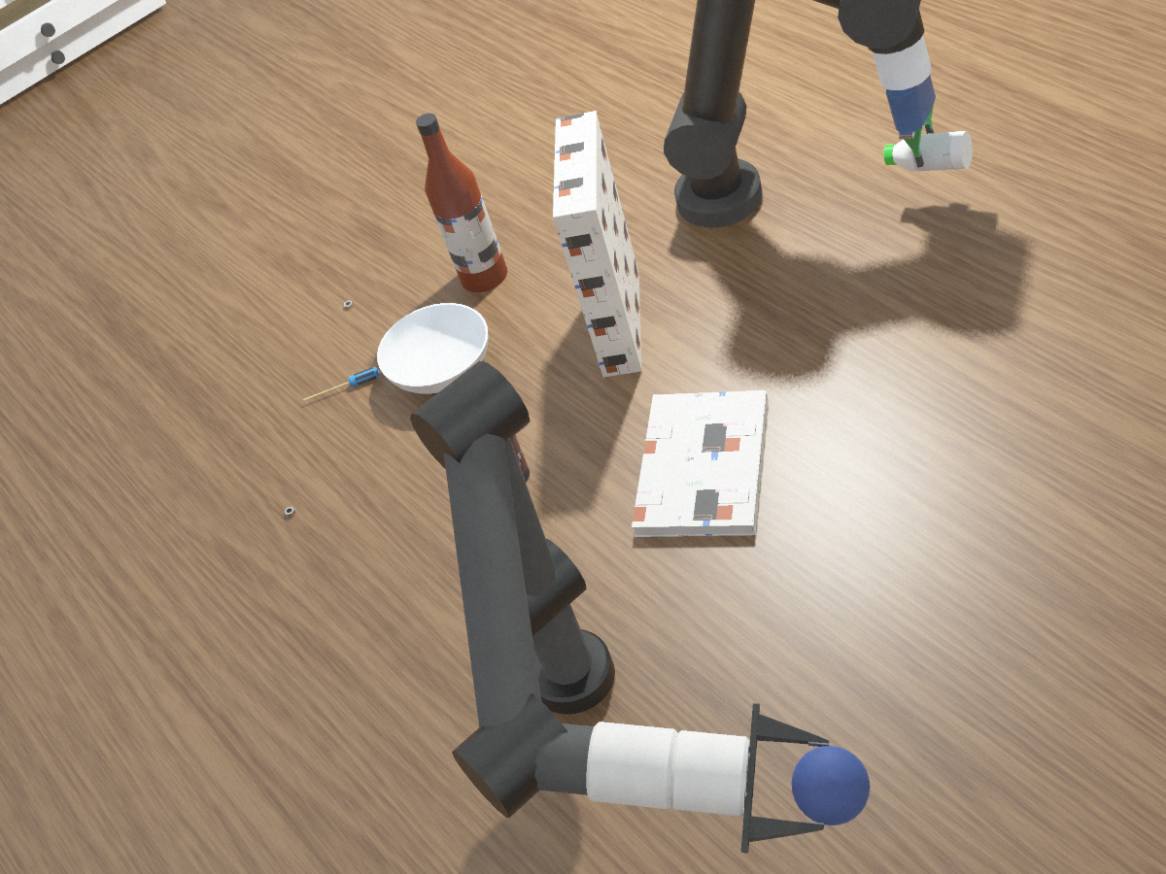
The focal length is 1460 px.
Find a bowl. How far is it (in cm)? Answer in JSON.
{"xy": [432, 347], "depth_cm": 219.1}
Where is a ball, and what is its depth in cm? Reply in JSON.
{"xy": [830, 785], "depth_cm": 122.7}
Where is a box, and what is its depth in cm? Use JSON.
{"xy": [597, 243], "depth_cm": 189.0}
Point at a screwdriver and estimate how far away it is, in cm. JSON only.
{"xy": [355, 380], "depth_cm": 217.0}
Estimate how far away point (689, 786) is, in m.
1.25
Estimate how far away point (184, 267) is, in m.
2.47
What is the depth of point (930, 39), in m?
2.42
